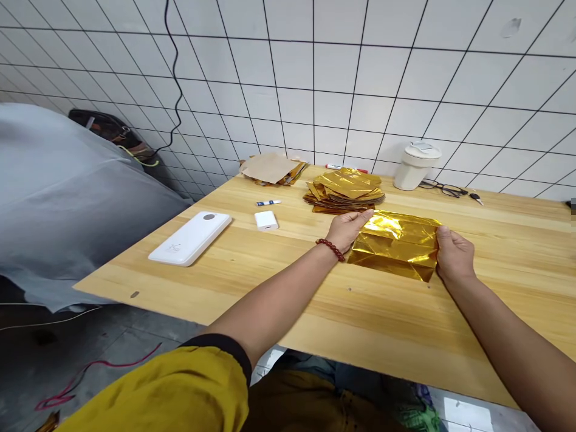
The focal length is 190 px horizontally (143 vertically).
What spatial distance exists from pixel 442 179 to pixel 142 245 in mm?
795

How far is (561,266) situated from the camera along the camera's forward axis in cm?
26.0

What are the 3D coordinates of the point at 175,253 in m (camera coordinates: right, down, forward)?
(-0.186, 0.086, 0.382)

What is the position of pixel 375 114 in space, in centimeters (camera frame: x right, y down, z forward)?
(22.0, -34.0, 45.0)

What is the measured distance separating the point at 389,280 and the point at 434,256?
0.103 meters

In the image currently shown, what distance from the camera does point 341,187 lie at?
50.7 cm

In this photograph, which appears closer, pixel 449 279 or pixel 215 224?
pixel 449 279

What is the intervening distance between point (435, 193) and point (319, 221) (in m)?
0.380

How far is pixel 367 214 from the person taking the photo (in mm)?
333

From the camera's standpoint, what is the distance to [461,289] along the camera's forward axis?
0.801 feet

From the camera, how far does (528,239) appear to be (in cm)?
32.0

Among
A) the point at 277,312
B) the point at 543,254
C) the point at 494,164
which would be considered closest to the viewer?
the point at 277,312

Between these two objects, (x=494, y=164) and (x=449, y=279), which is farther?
(x=494, y=164)

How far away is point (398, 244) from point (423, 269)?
7.3 cm

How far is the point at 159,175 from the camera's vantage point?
1.125 m

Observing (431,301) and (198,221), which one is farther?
(198,221)

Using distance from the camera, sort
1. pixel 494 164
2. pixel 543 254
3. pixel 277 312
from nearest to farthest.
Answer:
pixel 277 312, pixel 543 254, pixel 494 164

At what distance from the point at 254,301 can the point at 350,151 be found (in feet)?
1.825

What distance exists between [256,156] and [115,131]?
0.569 m

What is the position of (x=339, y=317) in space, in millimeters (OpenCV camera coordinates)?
(76, 200, 273)

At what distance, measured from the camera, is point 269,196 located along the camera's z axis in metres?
0.525

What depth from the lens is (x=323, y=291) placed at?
0.311 metres

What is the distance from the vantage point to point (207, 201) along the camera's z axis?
0.531 m
